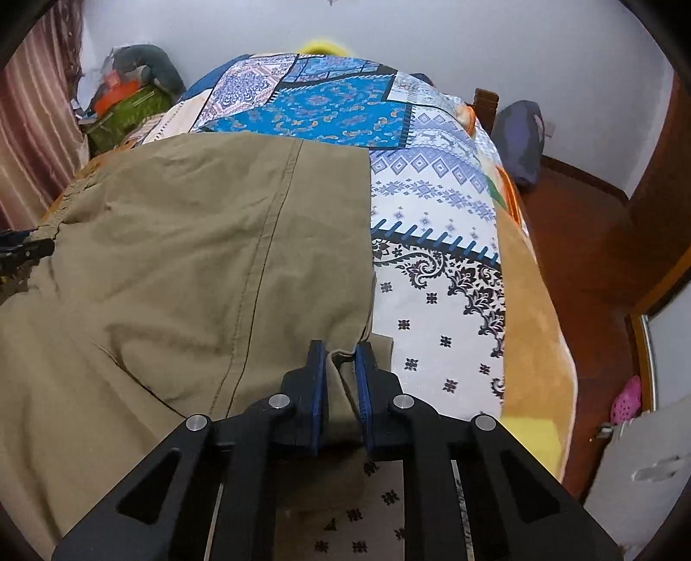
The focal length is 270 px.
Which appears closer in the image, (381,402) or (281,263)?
(381,402)

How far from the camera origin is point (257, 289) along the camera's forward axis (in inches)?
4.88

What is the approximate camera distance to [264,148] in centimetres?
18.4

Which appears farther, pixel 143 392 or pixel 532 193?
pixel 532 193

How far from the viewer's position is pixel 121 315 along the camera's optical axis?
0.334 feet

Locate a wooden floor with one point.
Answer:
[583,237]

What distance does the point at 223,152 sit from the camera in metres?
0.167

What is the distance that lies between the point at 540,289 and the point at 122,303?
283 millimetres

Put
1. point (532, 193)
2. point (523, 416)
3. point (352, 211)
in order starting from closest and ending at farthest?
point (523, 416) < point (352, 211) < point (532, 193)

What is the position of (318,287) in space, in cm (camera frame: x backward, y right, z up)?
(-12.3, -0.9, 0.0)

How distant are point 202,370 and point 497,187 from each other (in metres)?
0.300

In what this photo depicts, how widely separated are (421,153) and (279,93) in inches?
14.16

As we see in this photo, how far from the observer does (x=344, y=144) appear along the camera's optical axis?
0.239 meters

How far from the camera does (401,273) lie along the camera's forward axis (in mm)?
149

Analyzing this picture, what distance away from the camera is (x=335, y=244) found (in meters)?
0.138

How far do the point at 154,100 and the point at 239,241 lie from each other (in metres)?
1.776

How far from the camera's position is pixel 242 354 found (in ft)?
0.375

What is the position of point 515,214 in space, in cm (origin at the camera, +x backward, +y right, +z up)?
(-23.8, 19.6, 7.9)

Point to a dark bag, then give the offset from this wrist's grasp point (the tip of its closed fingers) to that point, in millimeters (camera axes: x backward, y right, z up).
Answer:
(518, 138), offset (-730, 820, 707)

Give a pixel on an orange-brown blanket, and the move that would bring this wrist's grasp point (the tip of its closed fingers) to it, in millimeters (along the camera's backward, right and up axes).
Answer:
[531,323], offset (-12, 128, 12)
